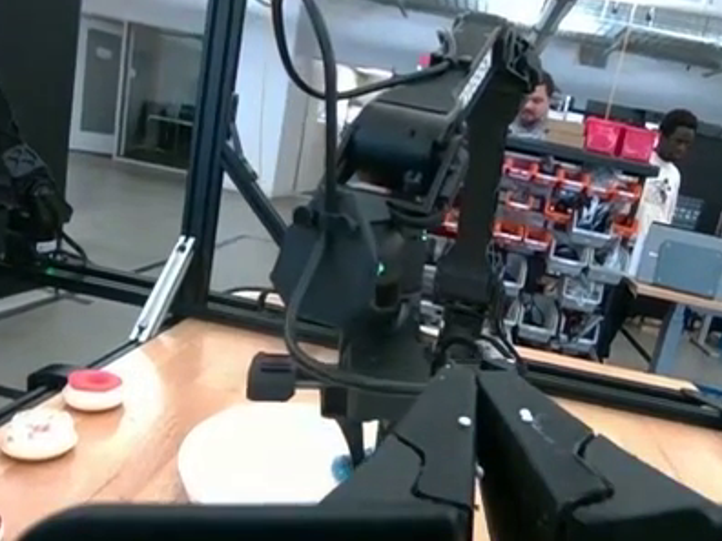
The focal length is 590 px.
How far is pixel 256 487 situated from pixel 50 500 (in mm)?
135

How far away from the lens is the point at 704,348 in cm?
333.2

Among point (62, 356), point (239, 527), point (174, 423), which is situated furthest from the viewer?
point (62, 356)

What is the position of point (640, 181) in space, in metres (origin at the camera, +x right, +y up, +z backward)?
(1.044, 0.334, -2.124)

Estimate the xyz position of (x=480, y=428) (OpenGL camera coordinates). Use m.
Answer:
(0.018, -0.023, -0.086)

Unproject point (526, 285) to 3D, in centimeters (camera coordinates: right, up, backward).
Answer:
(62.9, -5.5, -220.6)

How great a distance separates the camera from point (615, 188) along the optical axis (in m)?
2.120

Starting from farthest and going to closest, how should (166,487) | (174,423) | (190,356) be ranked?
(190,356) → (174,423) → (166,487)

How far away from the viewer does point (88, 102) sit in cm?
467.6

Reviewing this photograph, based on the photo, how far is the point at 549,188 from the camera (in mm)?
2164

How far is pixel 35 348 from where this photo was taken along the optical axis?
8.323 ft

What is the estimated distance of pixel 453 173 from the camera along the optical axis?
1.274 feet

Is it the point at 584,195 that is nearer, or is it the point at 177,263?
the point at 177,263

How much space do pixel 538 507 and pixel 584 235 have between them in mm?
2210

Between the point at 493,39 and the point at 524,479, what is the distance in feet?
1.558

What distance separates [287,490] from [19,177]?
0.553 m

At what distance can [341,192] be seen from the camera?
338 millimetres

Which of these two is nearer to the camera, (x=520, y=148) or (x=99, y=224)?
(x=520, y=148)

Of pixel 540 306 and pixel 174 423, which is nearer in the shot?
pixel 174 423

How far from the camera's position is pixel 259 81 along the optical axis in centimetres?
441.6

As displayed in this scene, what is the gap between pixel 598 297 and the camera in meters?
2.154

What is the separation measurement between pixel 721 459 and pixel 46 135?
3038mm

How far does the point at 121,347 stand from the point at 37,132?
2580mm
